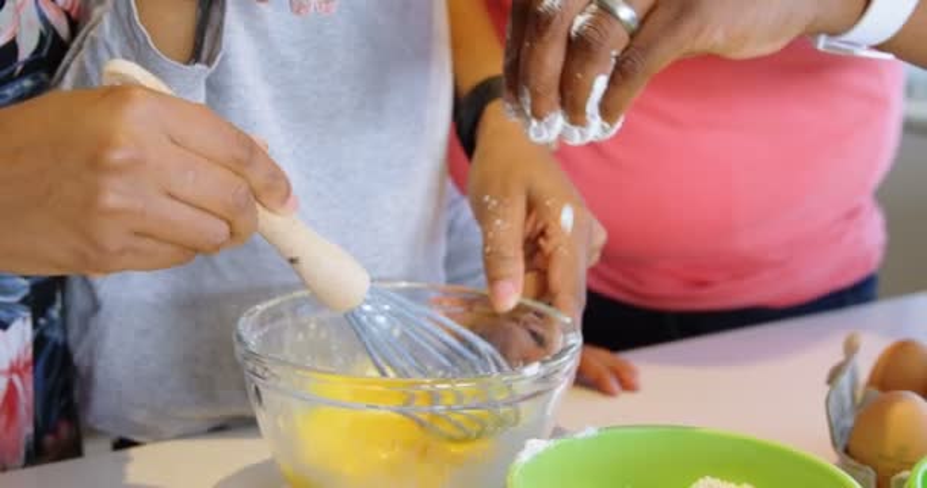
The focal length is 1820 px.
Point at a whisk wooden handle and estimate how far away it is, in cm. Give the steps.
Pixel: (276, 227)
Edge pixels: (112, 60), (359, 304)
Size in pixels = sqrt((359 - 112)**2 + (304 - 60)**2) = 347 px
True size ~ 16.5 cm
Distance from the camera = focal length * true size / size in pixels = 1820 * 16.5 / 347 = 86.5 cm
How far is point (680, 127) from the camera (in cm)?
125.0
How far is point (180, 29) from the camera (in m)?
0.922
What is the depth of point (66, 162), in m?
0.783
